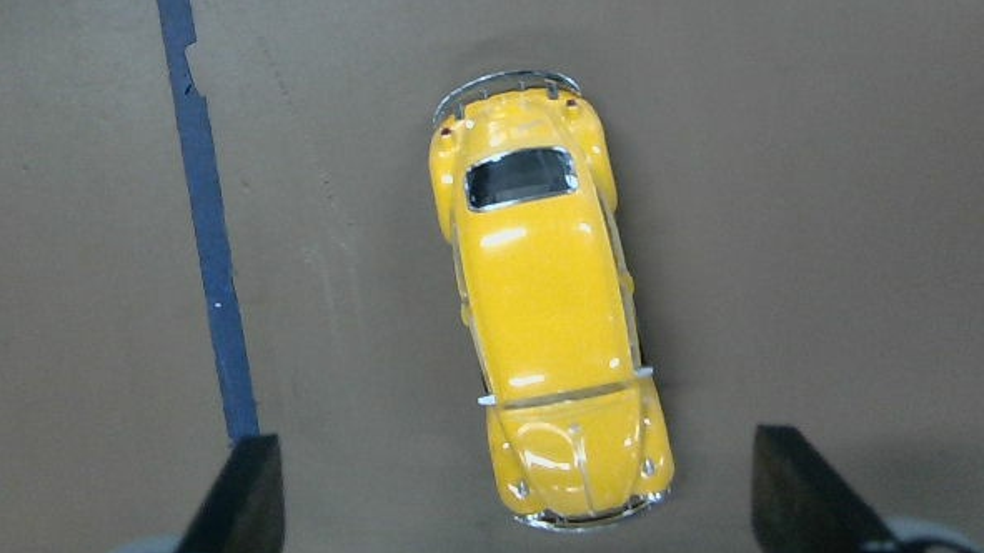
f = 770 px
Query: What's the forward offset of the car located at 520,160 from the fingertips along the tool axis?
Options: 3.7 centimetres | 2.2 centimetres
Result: 3.7 centimetres
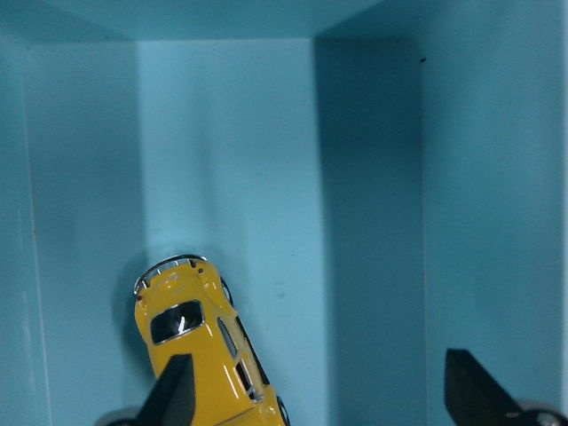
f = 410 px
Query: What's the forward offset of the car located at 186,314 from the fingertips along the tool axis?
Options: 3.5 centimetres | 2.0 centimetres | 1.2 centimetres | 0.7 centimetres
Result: 3.5 centimetres
